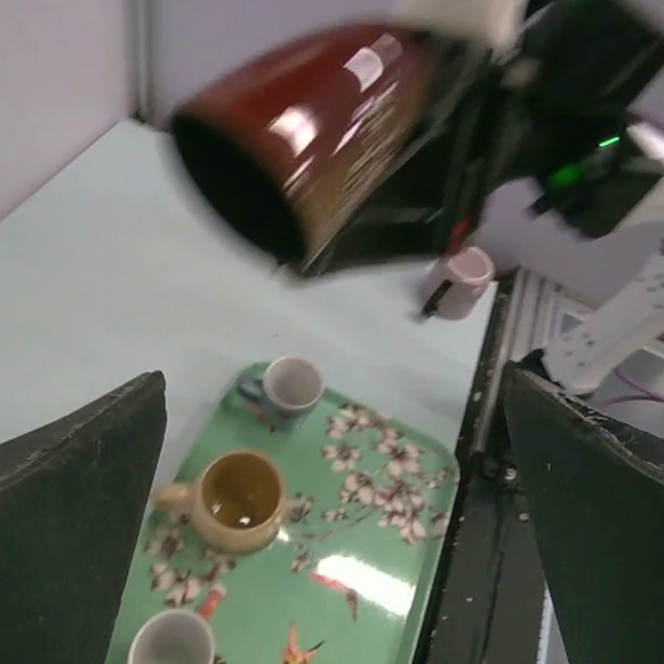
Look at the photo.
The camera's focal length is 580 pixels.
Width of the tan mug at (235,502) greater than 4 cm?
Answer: Yes
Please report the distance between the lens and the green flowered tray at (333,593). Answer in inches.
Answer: The camera is 24.3 in from the green flowered tray at (333,593).
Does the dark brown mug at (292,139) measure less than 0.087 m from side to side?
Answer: Yes
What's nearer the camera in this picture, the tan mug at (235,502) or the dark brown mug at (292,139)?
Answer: The dark brown mug, I think.
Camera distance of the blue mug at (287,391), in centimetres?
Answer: I'd estimate 68.9 cm.
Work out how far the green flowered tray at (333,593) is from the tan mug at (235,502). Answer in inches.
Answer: About 5.7 in.
